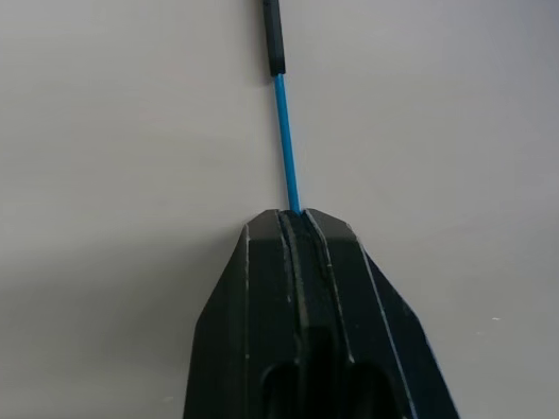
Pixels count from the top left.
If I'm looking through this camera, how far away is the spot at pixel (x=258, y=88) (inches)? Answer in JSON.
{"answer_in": 4.0}
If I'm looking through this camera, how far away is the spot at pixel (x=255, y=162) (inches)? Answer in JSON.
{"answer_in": 4.1}
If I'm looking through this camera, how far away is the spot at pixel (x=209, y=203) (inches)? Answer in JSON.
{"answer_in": 4.0}
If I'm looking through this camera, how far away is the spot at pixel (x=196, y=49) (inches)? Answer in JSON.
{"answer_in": 3.9}
